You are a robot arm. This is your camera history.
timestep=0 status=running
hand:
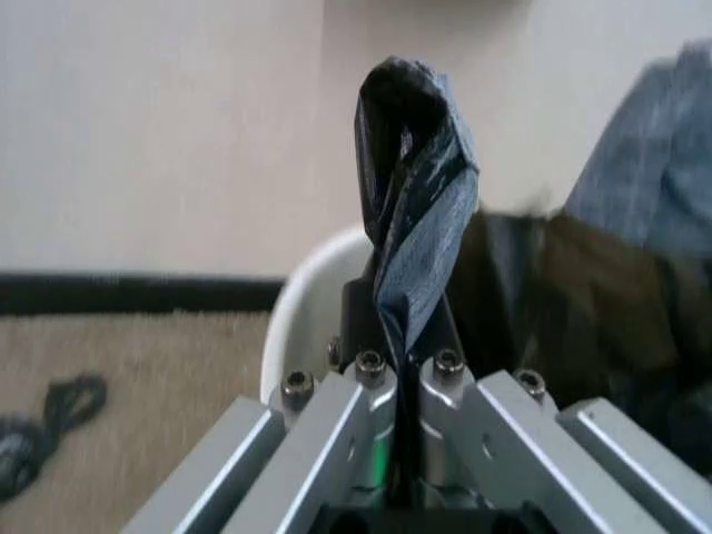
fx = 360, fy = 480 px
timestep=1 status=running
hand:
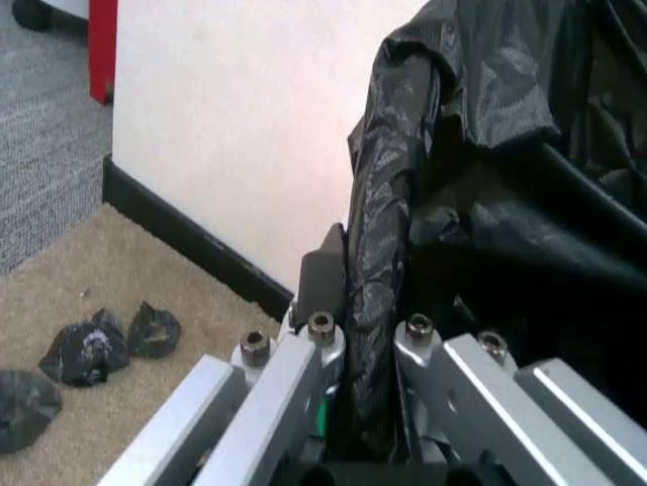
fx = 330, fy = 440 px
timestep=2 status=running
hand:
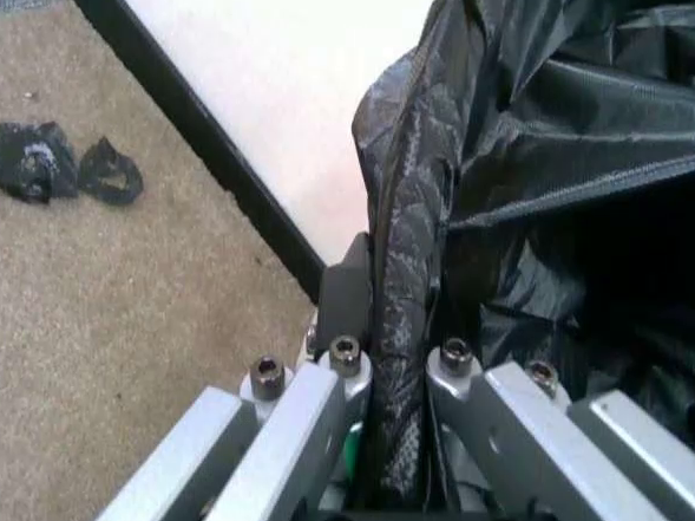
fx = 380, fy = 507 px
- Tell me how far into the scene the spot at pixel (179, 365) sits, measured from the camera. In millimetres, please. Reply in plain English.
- Looks like 402 millimetres.
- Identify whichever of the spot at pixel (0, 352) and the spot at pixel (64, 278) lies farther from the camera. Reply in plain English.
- That's the spot at pixel (64, 278).
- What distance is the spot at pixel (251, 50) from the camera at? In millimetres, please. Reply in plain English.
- Around 443 millimetres.
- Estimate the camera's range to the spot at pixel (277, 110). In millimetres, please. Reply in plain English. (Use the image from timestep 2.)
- I'd say 464 millimetres.
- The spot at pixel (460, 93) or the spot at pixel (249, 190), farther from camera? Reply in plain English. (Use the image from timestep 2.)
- The farther one is the spot at pixel (249, 190).
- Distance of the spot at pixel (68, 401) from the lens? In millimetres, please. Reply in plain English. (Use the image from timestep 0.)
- 421 millimetres or so.
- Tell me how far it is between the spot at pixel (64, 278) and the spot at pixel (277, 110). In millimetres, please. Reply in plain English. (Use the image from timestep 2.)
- I'd say 260 millimetres.
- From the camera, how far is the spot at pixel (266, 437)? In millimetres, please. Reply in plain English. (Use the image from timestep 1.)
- Roughly 61 millimetres.
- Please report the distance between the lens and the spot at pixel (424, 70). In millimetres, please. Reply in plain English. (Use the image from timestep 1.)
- I'd estimate 115 millimetres.
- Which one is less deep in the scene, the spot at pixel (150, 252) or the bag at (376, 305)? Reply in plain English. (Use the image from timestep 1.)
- That's the bag at (376, 305).
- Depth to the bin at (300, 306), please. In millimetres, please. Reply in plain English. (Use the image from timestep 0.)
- Looks like 225 millimetres.
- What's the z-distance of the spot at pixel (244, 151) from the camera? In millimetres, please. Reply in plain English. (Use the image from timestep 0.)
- The camera is 459 millimetres from the spot at pixel (244, 151).
